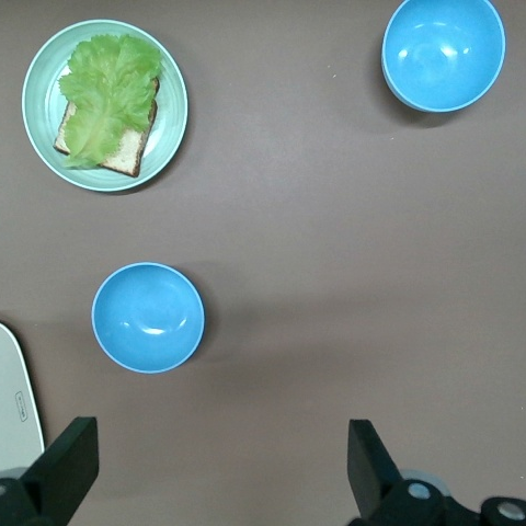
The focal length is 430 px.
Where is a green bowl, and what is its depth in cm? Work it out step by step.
Location: (43, 99)
Endpoints: (44, 45), (164, 165)
Size in the image = √((164 − 44)² + (165 − 45)²) = 170 px
Actual size ≈ 20.3 cm
Distance from the camera = focal length × actual size / size in the image = 430 × 20.3 / 170 = 51.3 cm
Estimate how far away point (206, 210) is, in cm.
54.3
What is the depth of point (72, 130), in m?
0.495
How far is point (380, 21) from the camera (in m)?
0.513
